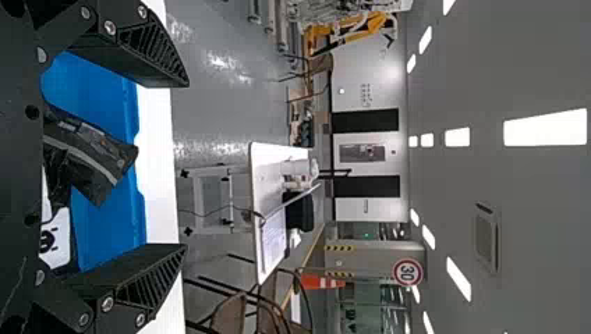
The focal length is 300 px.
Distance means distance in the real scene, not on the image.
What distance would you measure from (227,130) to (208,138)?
0.352 metres

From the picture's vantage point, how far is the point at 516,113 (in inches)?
120.00

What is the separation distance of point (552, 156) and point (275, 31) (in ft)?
10.776

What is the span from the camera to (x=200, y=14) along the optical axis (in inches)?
93.84

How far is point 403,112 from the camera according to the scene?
28.356 ft

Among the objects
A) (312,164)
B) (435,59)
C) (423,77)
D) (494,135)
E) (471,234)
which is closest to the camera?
(312,164)

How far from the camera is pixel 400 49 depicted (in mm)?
8550

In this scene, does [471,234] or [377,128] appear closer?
[471,234]

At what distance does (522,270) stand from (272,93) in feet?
11.299

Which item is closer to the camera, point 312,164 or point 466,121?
point 312,164

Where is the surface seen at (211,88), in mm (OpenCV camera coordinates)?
(-693, -631, 2458)

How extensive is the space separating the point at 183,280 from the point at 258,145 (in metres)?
1.178

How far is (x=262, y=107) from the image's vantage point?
3615 mm

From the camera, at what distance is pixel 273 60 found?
4.211m

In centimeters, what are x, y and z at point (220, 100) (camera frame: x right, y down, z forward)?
(-65.3, -56.3, 262.0)

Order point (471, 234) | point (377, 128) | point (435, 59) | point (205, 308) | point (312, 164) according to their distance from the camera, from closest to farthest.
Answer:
point (312, 164) < point (205, 308) < point (471, 234) < point (435, 59) < point (377, 128)

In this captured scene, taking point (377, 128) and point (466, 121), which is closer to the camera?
point (466, 121)

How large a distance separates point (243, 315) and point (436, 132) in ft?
18.153

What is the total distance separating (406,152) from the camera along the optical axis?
8.716 m

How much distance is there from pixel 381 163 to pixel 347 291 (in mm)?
4567

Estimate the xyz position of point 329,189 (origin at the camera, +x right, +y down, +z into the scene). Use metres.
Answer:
(0.995, 0.730, 8.993)

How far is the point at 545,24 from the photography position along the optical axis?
2567 millimetres

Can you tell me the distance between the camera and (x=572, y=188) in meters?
2.289
